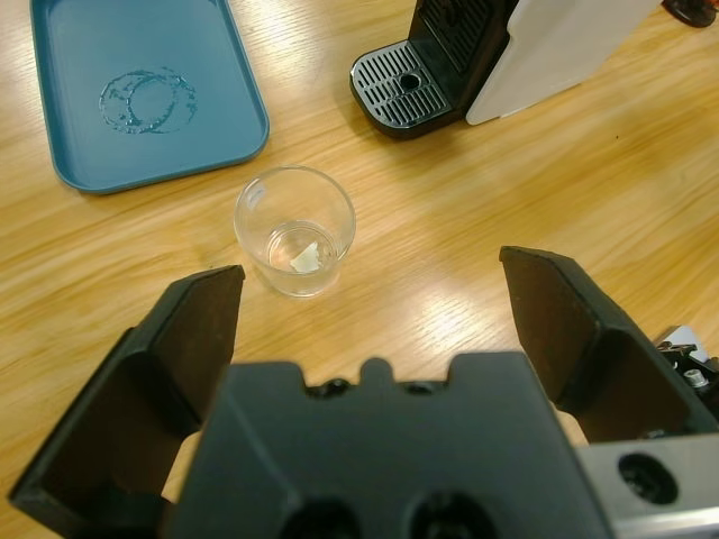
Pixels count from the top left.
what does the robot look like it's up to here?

Probably handling the clear cup

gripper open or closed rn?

Open

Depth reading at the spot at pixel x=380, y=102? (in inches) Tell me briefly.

Roughly 12 inches.

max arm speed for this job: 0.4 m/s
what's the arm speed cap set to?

The arm speed is capped at 0.4 m/s.

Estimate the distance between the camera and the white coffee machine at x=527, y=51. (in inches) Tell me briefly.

Roughly 10 inches from the viewpoint.

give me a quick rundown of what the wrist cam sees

A clear glass cup with a small pale piece visible at its base sits on a light wood-grain surface. A blue tray with a wet ring on it is at the upper left, and part of a black and white machine with a slotted drip tray is at the top. The dark gripper fills the lower part of the view.

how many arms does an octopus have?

An octopus has eight arms.

